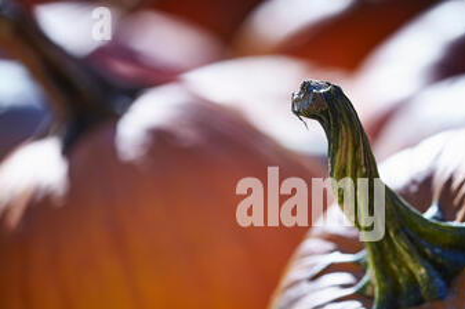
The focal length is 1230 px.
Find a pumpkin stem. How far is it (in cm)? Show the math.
Location: (404, 229)
Endpoints: (305, 83), (440, 298)
Size in pixels = √((440 − 305)² + (298 − 83)²) = 254 px
Real size ≈ 12.0 cm
Depth = focal length × real size / size in pixels = 1230 × 12.0 / 254 = 58.1 cm
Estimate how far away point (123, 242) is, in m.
0.763
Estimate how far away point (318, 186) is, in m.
0.810
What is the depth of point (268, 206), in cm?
81.7
